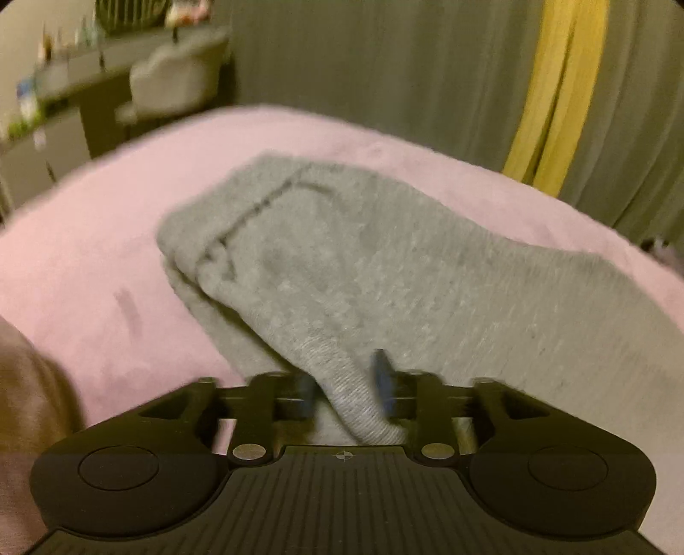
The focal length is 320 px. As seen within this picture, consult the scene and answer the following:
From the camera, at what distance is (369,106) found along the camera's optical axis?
1.125m

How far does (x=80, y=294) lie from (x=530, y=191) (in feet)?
1.722

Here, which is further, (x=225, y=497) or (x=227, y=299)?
(x=227, y=299)

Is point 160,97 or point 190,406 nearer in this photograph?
point 190,406

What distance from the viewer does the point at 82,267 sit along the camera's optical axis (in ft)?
0.641

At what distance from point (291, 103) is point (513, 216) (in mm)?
1255

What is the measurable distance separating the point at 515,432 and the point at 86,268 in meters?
0.288

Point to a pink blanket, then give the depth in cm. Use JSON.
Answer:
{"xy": [107, 239], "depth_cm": 22.2}

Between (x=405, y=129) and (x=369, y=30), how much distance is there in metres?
0.433

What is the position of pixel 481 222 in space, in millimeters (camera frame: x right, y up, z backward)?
(137, 63, -298)

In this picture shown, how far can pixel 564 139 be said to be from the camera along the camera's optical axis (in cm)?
86.7

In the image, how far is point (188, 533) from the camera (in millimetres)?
36

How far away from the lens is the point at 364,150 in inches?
15.55

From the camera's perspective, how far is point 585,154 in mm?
837

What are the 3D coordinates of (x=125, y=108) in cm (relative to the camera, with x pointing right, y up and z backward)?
(-90.1, 72.4, -92.8)

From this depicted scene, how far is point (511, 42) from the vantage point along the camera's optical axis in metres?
0.742

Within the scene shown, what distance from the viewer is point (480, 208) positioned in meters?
0.321

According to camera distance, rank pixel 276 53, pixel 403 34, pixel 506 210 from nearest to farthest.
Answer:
1. pixel 506 210
2. pixel 403 34
3. pixel 276 53
